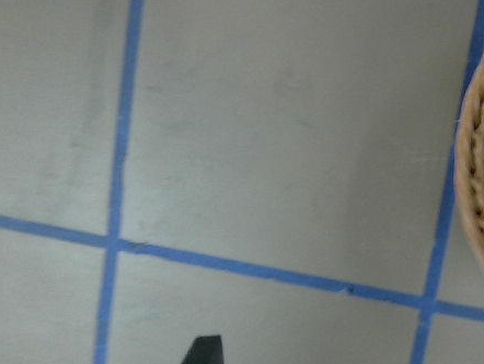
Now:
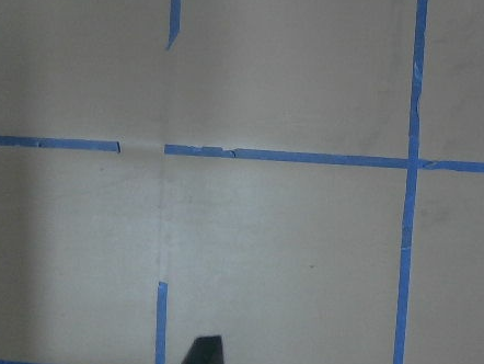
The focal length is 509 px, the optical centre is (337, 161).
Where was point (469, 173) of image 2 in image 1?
[183, 265]
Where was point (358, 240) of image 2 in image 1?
[42, 330]
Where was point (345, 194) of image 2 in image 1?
[27, 271]
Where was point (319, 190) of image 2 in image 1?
out of view
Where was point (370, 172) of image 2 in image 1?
[59, 248]
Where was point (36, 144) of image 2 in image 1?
out of view
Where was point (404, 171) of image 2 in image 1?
[101, 251]
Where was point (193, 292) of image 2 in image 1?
out of view
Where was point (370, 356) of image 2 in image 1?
out of view
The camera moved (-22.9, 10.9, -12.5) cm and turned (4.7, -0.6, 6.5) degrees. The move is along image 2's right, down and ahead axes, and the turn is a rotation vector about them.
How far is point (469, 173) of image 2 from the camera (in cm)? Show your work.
Match in image 1: (183, 265)
Lens distortion: small
With the camera's turn undone = (183, 265) rotated by (-4.7, 0.6, -6.5) degrees = (201, 326)
Parallax in x = 201 - 469 = -268 px
Pixels from centre = 201 - 337 = -136 px
Depth = (focal length * move right - pixels from centre * move ahead) / parallax = (509 * (-22.9) - (-136) * (-12.5)) / (-268) = (-11656.1 - 1700) / (-268) = -13356.1 / (-268) = 49.8 cm
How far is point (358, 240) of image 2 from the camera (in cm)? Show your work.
Match in image 1: (42, 330)
Lens distortion: small
With the camera's turn undone = (42, 330) rotated by (-4.7, 0.6, -6.5) degrees = (63, 410)
Parallax in x = 63 - 358 = -295 px
Pixels from centre = 63 - 337 = -274 px
Depth = (focal length * move right - pixels from centre * move ahead) / parallax = (509 * (-22.9) - (-274) * (-12.5)) / (-295) = (-11656.1 - 3425) / (-295) = -15081.1 / (-295) = 51.1 cm
